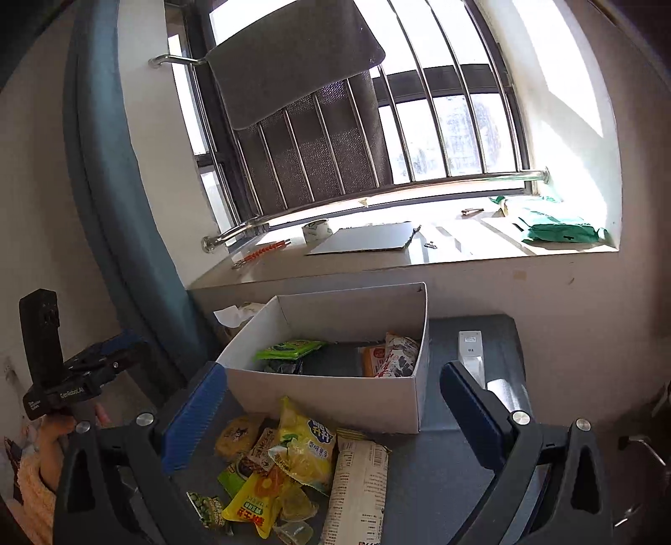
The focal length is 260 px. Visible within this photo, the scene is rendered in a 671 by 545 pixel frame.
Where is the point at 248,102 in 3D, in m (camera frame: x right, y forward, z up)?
(-0.314, 0.763, 0.719)

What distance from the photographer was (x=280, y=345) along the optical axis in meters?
0.483

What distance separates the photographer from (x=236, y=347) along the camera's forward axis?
1.310ft

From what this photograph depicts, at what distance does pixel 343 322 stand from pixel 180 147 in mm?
897

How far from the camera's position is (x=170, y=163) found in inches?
28.41

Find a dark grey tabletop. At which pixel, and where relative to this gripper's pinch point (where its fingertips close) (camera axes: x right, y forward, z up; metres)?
[453, 461], offset (0.149, 0.107, -0.174)

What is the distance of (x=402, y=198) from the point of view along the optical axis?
875mm

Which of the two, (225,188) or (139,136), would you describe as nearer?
(139,136)

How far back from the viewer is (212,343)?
802mm

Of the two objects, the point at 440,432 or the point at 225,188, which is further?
the point at 225,188

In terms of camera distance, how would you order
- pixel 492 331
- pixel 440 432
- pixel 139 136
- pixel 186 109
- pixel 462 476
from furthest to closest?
1. pixel 186 109
2. pixel 139 136
3. pixel 492 331
4. pixel 440 432
5. pixel 462 476

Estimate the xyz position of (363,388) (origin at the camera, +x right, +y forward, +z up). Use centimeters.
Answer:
(3.7, 26.7, -10.9)

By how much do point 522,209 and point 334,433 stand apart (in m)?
0.661

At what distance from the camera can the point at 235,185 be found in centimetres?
104.5

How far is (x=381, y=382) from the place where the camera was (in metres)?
0.255

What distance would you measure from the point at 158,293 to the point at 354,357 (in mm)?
579

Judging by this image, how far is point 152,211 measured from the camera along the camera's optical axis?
66.6cm

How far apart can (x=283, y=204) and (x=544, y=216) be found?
919 millimetres
